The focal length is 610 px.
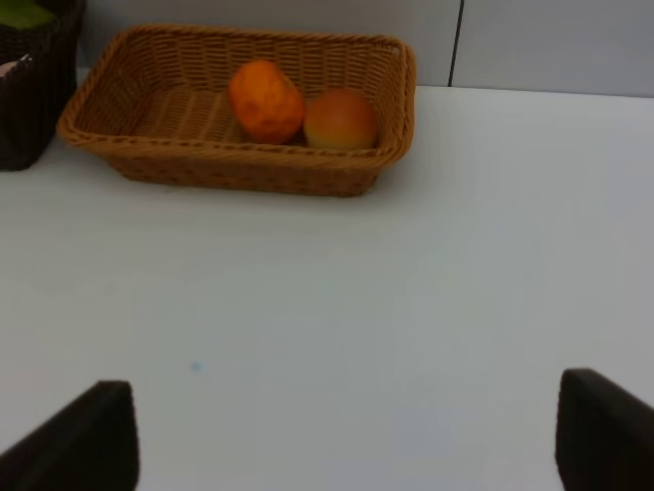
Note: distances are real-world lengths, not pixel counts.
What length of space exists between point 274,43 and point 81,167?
0.204m

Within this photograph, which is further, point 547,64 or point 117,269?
point 547,64

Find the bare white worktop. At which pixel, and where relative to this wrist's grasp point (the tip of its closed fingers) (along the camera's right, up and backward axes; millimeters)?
(409,287), offset (55, 4, -314)

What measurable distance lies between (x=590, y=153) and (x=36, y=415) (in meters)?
0.468

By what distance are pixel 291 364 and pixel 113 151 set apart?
0.698 feet

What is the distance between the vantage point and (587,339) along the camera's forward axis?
40.1 cm

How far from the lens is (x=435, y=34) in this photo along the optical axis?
1.901ft

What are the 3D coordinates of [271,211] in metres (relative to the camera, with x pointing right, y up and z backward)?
(-0.043, 0.031, -0.492)

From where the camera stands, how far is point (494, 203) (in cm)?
49.2

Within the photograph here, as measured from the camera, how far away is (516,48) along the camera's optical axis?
1.896ft

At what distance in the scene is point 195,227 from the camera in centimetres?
48.0

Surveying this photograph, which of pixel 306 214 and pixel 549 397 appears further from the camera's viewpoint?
pixel 306 214

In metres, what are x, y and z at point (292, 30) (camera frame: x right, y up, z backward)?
(-0.031, 0.211, -0.595)

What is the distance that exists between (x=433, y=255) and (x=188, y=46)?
1.015 feet

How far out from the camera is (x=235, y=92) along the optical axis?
0.512 meters

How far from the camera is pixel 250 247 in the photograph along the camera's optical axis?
465mm

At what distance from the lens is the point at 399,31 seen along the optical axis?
1.911 feet

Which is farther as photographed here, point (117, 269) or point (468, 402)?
point (117, 269)
